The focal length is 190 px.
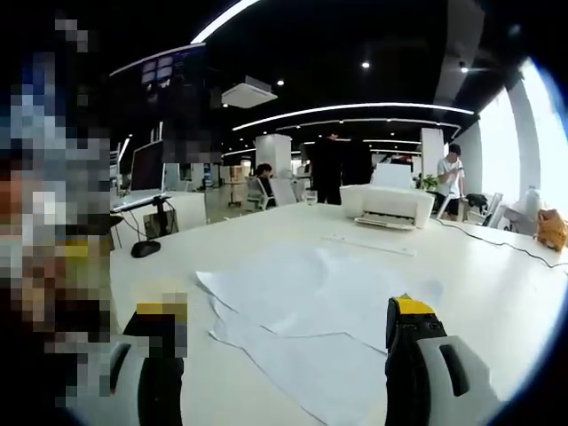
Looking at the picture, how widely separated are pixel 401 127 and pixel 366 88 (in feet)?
8.10

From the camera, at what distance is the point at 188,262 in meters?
0.41

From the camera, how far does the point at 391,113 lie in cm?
396.6

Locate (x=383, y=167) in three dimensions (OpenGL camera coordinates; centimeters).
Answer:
(57.2, 27.7, -94.7)

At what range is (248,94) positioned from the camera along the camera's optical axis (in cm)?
283.1

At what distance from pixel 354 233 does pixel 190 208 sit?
189.5 centimetres

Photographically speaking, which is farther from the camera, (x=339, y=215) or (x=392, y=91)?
(x=392, y=91)

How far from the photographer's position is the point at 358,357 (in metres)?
0.16

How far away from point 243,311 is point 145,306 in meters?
0.21

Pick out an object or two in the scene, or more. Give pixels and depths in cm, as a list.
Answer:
- white printer (388, 207): 72.6 cm
- computer mouse (145, 248): 42.6 cm

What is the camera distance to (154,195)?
0.61m

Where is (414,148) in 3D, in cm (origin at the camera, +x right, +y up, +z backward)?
(407.6, 208.9, -454.4)

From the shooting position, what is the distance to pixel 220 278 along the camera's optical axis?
0.35 m

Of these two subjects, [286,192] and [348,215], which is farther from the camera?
[286,192]

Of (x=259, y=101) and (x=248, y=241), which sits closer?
(x=248, y=241)

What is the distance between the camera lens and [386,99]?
3204 millimetres

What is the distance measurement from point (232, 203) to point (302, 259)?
504.2cm

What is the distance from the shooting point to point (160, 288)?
0.940ft
